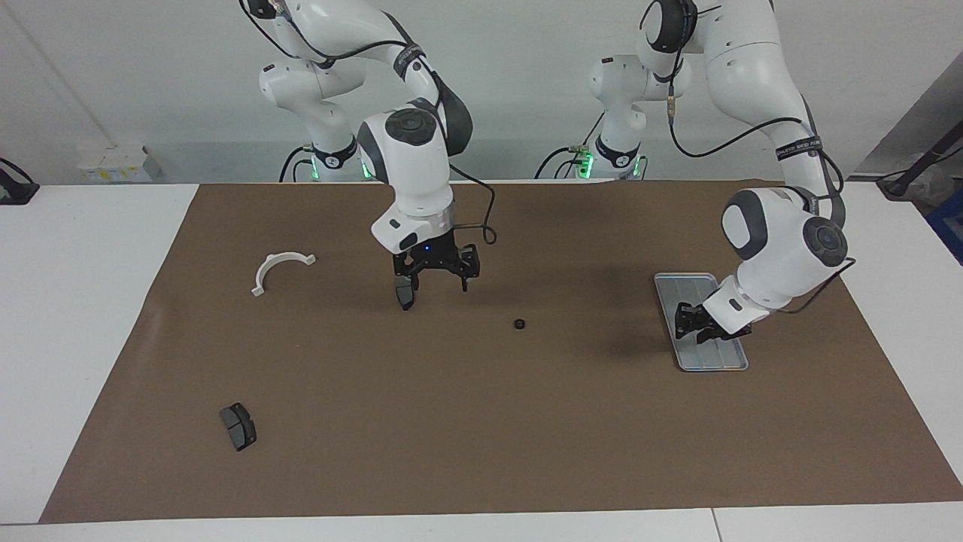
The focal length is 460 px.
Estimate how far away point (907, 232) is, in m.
1.18
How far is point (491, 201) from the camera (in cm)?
121.2
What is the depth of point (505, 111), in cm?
180.7
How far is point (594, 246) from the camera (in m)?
1.12
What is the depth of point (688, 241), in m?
1.13
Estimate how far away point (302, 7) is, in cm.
69.0
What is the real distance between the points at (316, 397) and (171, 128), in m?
1.50
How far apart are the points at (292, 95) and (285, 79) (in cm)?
3.7
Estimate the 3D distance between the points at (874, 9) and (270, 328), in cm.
209.6
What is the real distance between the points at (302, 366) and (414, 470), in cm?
30.8
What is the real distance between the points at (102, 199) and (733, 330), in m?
1.45
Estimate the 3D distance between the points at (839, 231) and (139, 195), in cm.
148.4
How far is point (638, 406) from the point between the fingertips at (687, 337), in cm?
17.0
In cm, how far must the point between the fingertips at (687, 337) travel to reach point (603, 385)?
19.2
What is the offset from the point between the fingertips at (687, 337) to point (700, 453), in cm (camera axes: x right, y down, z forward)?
-1.1, 20.0, -7.8
